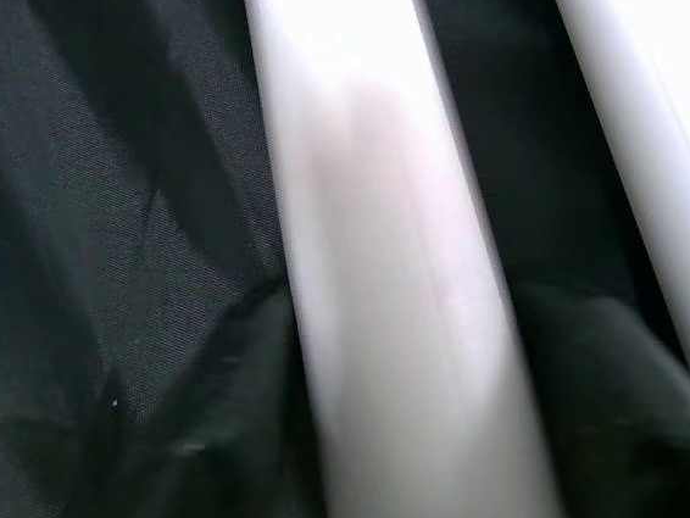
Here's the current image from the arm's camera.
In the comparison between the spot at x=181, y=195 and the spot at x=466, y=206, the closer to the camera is the spot at x=466, y=206.
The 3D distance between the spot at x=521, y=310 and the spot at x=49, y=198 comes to 10 cm.
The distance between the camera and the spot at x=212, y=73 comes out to 11 cm.
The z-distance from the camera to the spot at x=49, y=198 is 11 cm.
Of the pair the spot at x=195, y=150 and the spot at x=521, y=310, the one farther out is the spot at x=195, y=150.
